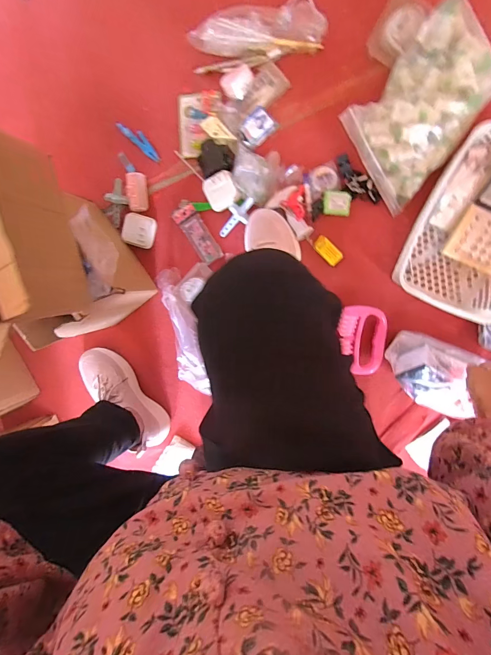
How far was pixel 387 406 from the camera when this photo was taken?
2.215 feet

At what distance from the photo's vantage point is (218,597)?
169 mm

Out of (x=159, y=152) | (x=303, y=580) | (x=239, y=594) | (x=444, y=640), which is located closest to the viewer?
(x=444, y=640)

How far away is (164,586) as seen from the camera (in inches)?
7.90

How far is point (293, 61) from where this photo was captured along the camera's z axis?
1.992ft

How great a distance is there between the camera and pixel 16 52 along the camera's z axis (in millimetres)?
681

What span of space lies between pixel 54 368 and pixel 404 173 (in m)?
0.821

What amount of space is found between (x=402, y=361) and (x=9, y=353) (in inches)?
30.30

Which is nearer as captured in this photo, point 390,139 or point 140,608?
point 140,608

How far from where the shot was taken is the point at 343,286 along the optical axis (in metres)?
0.661

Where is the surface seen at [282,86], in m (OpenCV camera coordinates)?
(0.070, -0.454, 0.611)

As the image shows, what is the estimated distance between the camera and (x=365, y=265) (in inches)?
25.60

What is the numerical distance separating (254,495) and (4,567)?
212 mm

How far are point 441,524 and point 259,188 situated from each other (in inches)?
23.50

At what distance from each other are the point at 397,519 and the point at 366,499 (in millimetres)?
21

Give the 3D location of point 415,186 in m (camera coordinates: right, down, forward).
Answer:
(0.309, -0.256, 0.589)

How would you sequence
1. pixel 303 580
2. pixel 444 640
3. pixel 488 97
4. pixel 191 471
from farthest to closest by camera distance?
pixel 488 97 → pixel 191 471 → pixel 303 580 → pixel 444 640

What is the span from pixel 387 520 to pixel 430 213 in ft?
1.761

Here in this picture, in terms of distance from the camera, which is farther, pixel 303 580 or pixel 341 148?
pixel 341 148

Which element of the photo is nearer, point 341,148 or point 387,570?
point 387,570

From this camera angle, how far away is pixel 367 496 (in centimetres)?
21.9

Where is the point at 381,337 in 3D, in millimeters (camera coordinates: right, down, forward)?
(268, 20, 638)

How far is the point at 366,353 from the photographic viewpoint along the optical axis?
0.645 meters
